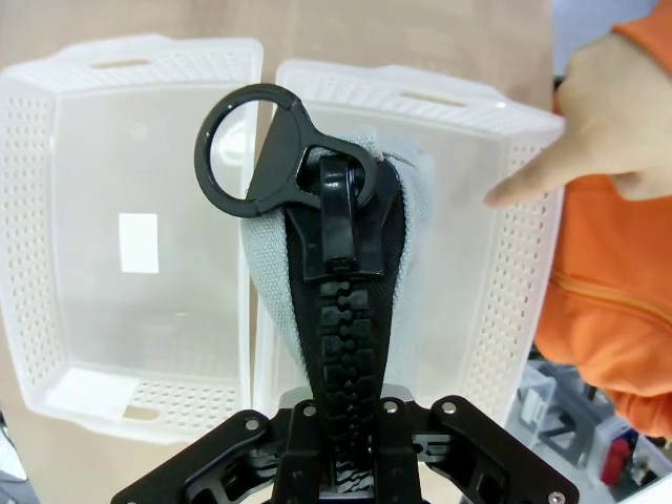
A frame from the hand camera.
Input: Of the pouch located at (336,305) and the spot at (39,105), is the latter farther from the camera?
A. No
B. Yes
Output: B
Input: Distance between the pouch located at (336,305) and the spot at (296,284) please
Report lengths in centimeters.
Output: 1.2cm
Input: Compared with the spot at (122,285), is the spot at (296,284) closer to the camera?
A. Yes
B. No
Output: A
